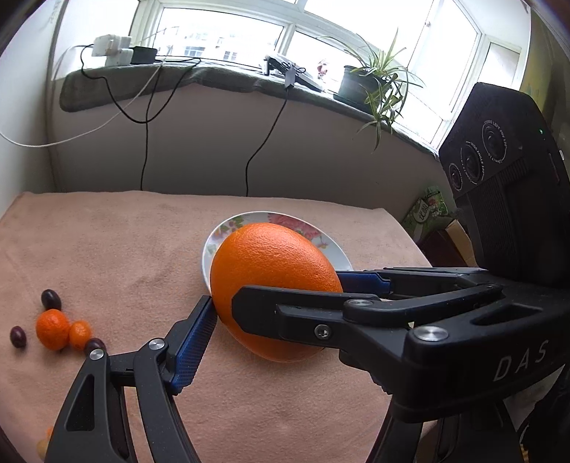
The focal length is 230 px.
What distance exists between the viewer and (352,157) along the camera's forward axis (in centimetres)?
55.9

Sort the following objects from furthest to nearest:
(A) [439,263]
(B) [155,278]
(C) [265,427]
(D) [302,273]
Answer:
(A) [439,263] > (B) [155,278] > (C) [265,427] > (D) [302,273]

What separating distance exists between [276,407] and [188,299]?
13.5cm

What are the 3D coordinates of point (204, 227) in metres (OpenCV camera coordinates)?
(-0.108, -0.006, 0.288)

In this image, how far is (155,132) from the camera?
35.3cm

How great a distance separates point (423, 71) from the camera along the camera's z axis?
110.2 centimetres

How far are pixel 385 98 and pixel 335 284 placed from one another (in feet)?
1.59

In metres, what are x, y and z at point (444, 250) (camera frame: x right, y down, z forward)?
(0.618, 0.069, 0.713)

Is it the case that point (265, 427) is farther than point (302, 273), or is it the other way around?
point (265, 427)

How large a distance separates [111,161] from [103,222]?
0.21m

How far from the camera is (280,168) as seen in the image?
512 mm

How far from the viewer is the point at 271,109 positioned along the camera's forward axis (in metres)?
0.41

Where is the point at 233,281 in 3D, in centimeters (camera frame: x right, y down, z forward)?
(-2.2, 2.1, 9.2)

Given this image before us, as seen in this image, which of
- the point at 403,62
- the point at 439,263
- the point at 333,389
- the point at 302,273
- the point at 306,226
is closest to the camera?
the point at 302,273

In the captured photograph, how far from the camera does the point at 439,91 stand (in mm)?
1244

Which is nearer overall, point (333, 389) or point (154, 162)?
point (333, 389)

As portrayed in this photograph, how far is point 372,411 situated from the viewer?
0.16 meters

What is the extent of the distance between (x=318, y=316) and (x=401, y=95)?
1.724 feet

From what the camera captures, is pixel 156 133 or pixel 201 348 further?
pixel 156 133

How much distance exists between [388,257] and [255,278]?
0.35m

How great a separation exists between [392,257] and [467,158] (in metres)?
0.33

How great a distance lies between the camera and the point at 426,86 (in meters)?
1.20

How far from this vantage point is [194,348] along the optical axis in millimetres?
74
